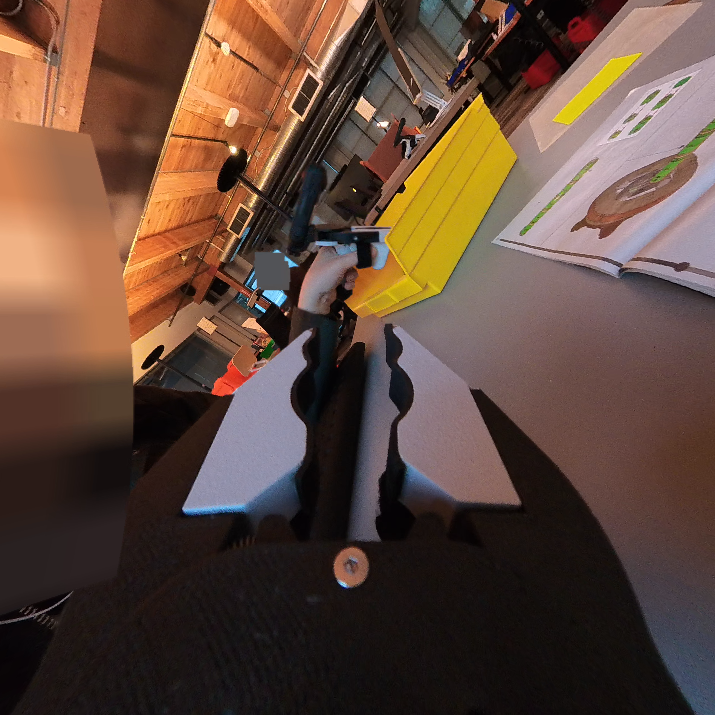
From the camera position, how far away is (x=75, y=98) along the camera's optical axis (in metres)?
2.266

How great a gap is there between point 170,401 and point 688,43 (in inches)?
26.22

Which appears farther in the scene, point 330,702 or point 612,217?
point 612,217

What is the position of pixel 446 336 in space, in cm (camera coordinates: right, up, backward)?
(9.2, 2.2, -31.3)

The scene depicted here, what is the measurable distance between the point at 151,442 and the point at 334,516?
10.82 inches

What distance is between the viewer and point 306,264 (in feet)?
7.823

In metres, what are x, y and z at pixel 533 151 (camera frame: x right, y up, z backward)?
(0.243, 0.286, -0.417)

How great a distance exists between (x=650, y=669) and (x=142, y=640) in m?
0.072

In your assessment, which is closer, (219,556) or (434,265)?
(219,556)

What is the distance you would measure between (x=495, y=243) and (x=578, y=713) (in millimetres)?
374

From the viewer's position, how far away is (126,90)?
2.538 metres

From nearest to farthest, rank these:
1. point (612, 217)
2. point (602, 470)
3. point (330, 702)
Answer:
point (330, 702) → point (602, 470) → point (612, 217)

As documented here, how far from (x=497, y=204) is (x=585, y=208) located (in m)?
0.193

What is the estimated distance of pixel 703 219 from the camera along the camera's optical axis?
143 mm

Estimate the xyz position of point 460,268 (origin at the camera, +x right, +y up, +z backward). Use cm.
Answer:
(13.1, 11.4, -38.6)

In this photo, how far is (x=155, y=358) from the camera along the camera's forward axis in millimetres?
4256

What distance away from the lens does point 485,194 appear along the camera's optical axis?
1.389ft

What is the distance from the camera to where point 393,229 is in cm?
35.8

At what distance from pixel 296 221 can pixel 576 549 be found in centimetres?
46.9

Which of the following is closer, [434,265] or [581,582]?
[581,582]

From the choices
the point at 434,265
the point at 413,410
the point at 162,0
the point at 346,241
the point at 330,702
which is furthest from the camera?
the point at 162,0

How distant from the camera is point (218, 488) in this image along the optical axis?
6.7cm

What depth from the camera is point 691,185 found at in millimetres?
168
